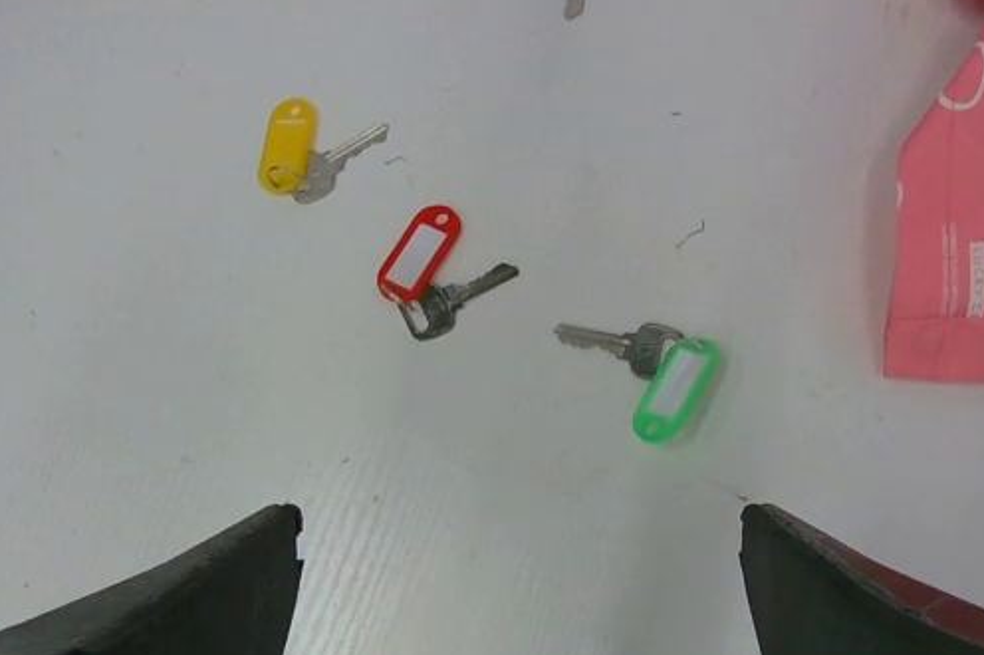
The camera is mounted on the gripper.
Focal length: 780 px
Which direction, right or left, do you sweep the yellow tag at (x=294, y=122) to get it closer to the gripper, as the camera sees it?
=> right
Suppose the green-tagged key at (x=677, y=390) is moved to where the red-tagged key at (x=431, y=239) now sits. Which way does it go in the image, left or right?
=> left
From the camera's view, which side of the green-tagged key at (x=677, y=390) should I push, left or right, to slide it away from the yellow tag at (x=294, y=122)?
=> left
